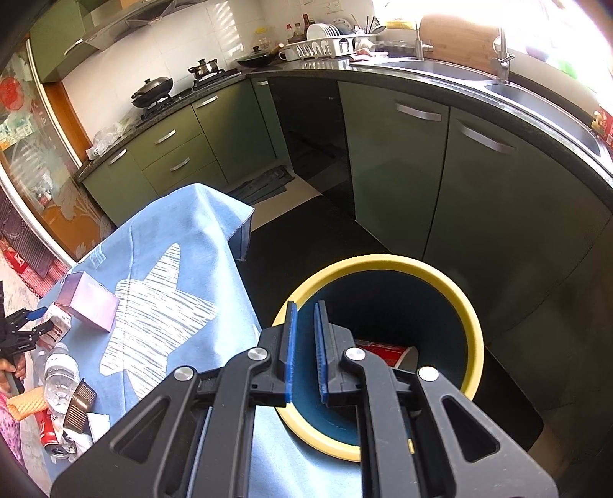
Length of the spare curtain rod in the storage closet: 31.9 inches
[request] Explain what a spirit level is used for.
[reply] A spirit level is used to check whether a surface is perfectly horizontal or vertical.
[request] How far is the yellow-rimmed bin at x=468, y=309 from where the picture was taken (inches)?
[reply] 8.2 inches, roughly.
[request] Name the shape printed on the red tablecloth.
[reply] The tablecloth is blue; it has a star.
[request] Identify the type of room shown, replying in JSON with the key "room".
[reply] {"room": "kitchen"}
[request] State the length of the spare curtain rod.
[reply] The spare curtain rod is 31.9 inches long.
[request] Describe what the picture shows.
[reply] A gripper is held over a round bin with a can inside, next to a table with a blue cloth and assorted items, in a room with green cabinets, a stove and a sink.
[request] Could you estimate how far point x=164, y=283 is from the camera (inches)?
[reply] It's 10.6 inches away.
